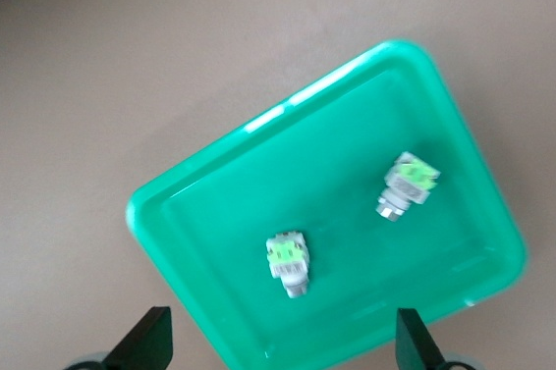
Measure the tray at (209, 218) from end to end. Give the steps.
Physical size ≈ 33.1 cm
Endpoints: (188, 311), (477, 146)
Size in the image = √((477 - 188)² + (311 - 146)²) = 333 px
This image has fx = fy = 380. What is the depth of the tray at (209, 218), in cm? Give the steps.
Depth = focal length × physical size / size in the image = 380 × 33.1 / 333 = 37.8 cm
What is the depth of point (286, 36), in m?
0.35
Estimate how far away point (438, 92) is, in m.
0.33
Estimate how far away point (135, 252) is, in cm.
42.0
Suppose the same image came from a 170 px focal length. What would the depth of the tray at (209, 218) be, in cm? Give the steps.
Depth = focal length × physical size / size in the image = 170 × 33.1 / 333 = 16.9 cm
